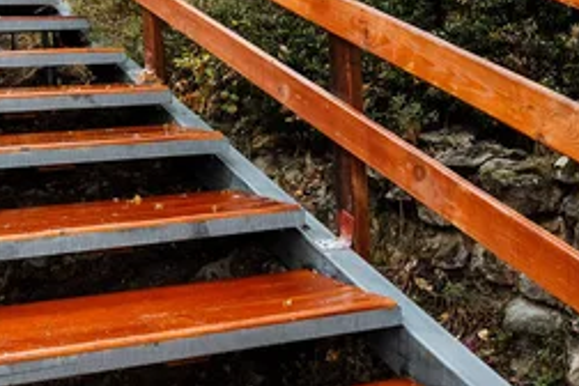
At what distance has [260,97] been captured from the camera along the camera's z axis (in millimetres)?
4824

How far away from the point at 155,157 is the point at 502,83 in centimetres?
151

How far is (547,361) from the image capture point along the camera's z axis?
3.52 metres

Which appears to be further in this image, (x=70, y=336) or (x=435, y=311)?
(x=435, y=311)

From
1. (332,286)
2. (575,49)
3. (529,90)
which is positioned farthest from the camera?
(575,49)

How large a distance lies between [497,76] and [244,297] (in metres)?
0.87

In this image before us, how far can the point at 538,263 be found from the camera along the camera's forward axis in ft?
7.17

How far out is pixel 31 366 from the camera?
2.24 m

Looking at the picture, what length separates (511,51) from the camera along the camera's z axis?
4.77 meters

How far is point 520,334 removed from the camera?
11.9ft

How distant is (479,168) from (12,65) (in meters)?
1.83

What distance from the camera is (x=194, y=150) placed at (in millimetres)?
3467

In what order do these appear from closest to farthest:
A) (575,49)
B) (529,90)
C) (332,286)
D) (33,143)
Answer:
(529,90), (332,286), (33,143), (575,49)

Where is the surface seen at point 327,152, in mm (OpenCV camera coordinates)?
(167, -179, 4676)

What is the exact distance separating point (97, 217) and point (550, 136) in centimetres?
137

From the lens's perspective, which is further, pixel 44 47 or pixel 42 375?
pixel 44 47

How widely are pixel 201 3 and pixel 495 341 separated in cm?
265

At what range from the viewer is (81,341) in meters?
2.35

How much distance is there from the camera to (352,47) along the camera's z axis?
9.37 ft

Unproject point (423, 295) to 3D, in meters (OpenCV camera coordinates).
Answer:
(0.49, 0.37, 3.94)

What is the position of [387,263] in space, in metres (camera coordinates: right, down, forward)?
(0.37, 0.26, 4.07)

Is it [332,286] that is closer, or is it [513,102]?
[513,102]

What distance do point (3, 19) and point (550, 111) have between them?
10.0 feet
